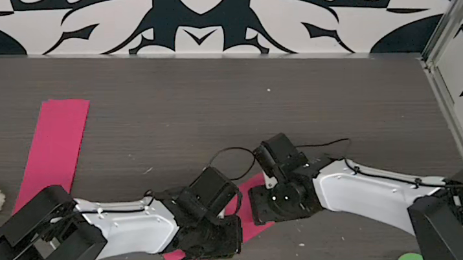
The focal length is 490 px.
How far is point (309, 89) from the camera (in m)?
1.194
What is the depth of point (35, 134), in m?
1.082
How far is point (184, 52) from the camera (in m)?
1.256
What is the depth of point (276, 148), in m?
0.782
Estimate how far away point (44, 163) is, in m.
1.028
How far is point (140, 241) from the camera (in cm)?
61.4
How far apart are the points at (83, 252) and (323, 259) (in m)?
0.571
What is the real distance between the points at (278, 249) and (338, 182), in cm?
32.4
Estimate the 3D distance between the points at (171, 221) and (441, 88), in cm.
90.5
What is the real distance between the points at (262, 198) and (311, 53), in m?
0.538
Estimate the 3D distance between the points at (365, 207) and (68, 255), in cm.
36.7
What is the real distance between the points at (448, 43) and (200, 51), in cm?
60.9
